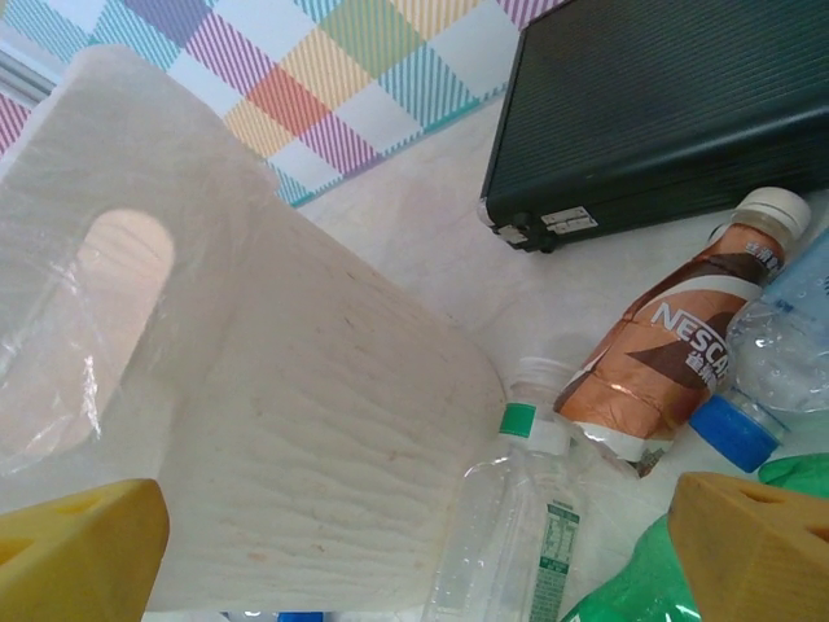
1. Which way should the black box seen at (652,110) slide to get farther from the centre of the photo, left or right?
right
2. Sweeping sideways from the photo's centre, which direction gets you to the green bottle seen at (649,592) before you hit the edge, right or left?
right
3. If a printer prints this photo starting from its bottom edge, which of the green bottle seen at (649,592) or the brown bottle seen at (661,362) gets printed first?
the green bottle
